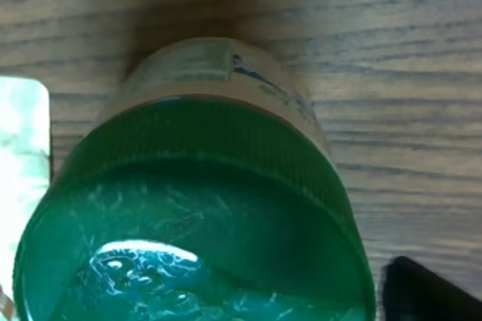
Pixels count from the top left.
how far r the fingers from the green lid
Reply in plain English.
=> Approximately 1 inch.
